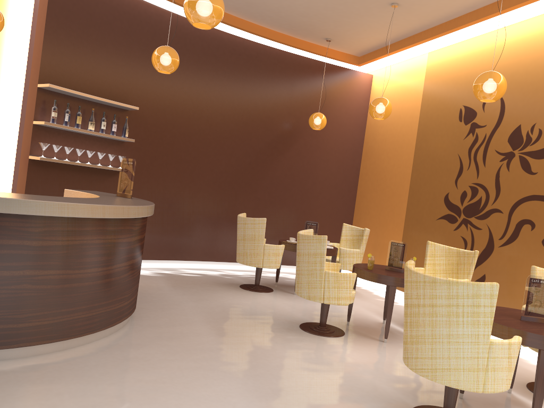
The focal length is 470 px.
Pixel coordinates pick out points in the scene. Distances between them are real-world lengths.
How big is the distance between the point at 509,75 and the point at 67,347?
18.9 feet

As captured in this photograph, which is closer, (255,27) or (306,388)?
(306,388)

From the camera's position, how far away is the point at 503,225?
226 inches

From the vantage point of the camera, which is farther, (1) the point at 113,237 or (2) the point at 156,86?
(2) the point at 156,86

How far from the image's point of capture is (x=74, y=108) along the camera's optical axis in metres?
6.08

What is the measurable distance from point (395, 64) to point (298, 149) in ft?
7.31

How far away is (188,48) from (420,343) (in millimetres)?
5767

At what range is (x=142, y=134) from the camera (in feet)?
22.4

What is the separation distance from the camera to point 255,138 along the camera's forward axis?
7.96 m

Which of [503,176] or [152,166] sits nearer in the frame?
[503,176]

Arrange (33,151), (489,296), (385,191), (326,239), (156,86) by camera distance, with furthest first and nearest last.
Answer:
(385,191) → (156,86) → (33,151) → (326,239) → (489,296)

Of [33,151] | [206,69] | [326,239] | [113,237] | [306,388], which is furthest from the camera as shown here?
[206,69]

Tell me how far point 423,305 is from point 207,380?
5.10 ft

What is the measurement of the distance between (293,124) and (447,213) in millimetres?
3073

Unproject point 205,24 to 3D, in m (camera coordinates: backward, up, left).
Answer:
(-3.59, 1.37, 0.50)

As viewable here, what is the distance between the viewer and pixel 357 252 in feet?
23.4

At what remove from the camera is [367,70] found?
29.2 ft

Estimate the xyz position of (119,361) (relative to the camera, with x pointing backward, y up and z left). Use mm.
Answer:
(-3408, -1140, 1105)

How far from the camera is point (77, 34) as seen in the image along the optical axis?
5.99 metres

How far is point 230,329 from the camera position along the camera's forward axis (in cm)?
455

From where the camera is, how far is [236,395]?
3108mm

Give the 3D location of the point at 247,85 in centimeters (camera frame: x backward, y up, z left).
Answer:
(-780, 196, 41)

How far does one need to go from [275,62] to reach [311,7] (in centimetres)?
154
